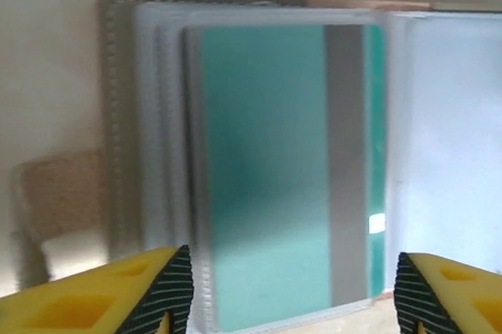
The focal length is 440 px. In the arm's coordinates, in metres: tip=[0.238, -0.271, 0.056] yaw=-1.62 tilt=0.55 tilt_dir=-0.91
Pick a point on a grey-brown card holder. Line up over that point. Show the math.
Grey-brown card holder: at (114, 122)
Going straight down, the gripper lands at: (245, 221)
Gap right in the picture ≈ -0.033 m
Gap up in the picture ≈ 0.028 m
Picture right, in the arm's axes = (cos(yaw), sin(yaw)) = (cos(-1.62), sin(-1.62)) = (-0.049, -0.999)
Picture up, in the arm's axes = (-sin(yaw), cos(yaw)) = (0.999, -0.049)
Move = gap right × picture right + gap up × picture up = -0.033 × (-0.049, -0.999) + 0.028 × (0.999, -0.049) = (0.030, 0.032) m
New position = tip + move = (0.238, -0.271) + (0.030, 0.032) = (0.268, -0.239) m
Distance to move = √(0.030² + 0.032²) = 0.044 m
Lined up to begin with (within 0.02 m)? 0.044 ≥ 0.02, so no
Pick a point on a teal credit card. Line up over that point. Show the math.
Teal credit card: at (267, 177)
Going straight down, the gripper lands at: (245, 221)
Gap right in the picture ≈ 0.006 m
Gap up in the picture ≈ 0.012 m
Picture right, in the arm's axes = (cos(yaw), sin(yaw)) = (cos(-1.62), sin(-1.62)) = (-0.049, -0.999)
Picture up, in the arm's axes = (-sin(yaw), cos(yaw)) = (0.999, -0.049)
Move = gap right × picture right + gap up × picture up = 0.006 × (-0.049, -0.999) + 0.012 × (0.999, -0.049) = (0.012, -0.007) m
New position = tip + move = (0.238, -0.271) + (0.012, -0.007) = (0.250, -0.278) m
Distance to move = √(0.012² + (-0.007)²) = 0.014 m
Lined up to begin with (within 0.02 m)? 0.014 < 0.02, so yes
